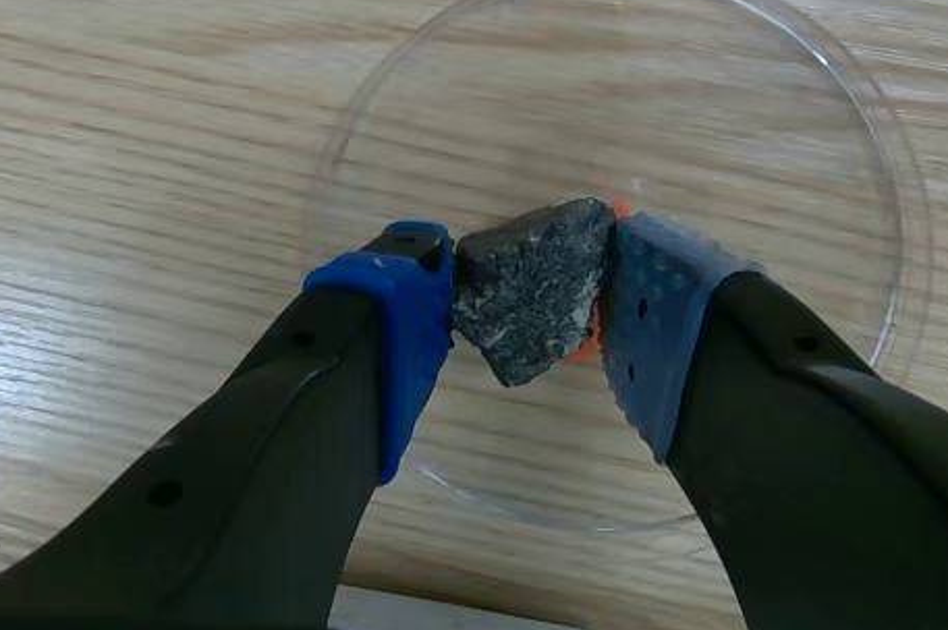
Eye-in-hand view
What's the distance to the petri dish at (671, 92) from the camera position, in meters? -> 0.124
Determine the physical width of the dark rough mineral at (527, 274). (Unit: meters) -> 0.027
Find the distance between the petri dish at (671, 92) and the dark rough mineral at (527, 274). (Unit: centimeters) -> 3.6
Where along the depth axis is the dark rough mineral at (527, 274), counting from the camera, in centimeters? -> 13.1
